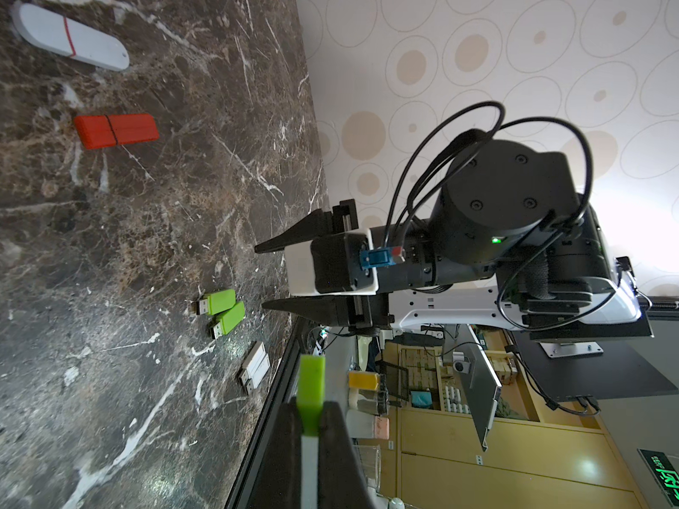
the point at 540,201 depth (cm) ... 17.0
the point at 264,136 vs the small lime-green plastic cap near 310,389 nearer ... small lime-green plastic cap near 310,389
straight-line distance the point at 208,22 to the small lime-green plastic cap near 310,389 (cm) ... 34.1
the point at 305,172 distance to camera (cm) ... 55.6
